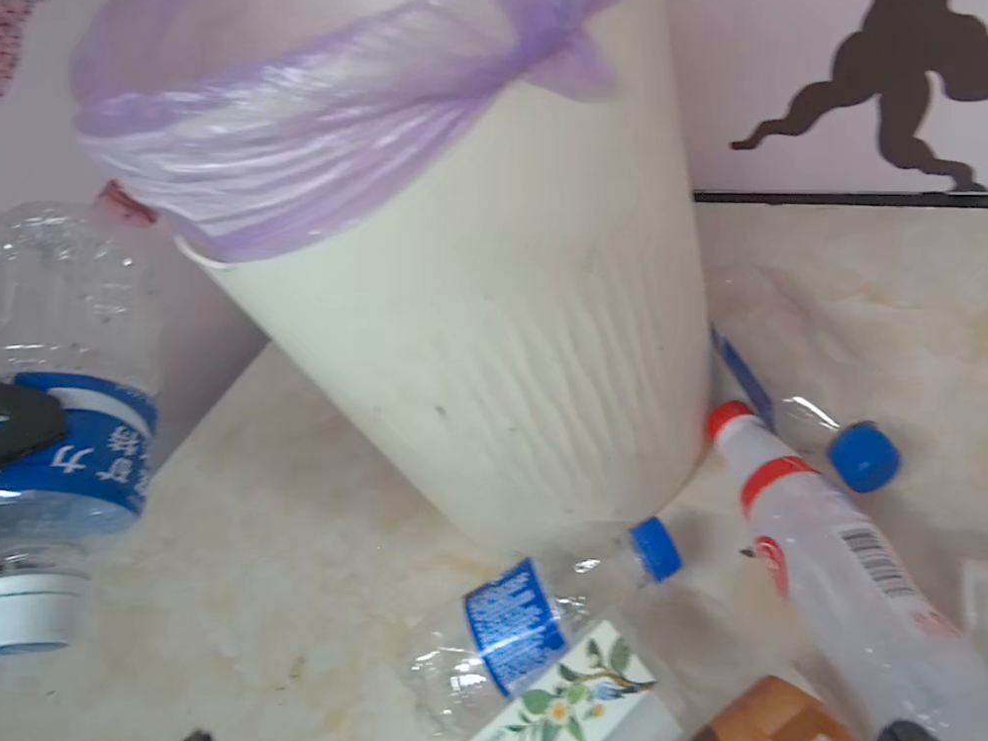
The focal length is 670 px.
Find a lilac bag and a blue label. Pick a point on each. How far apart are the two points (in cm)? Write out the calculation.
Lilac bag: pixel (288, 69), depth ~ 19.3 cm
Blue label: pixel (512, 617), depth ~ 33.7 cm
Gap across the image ~ 20.5 cm
Depth gap = 33.7 - 19.3 = 14.4 cm
Total distance = sqrt(gap across the image**2 + depth gap**2) = sqrt(20.5**2 + 14.4**2) = 25.1 cm
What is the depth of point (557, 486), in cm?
35.8
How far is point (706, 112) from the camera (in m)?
0.58
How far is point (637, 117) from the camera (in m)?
0.26
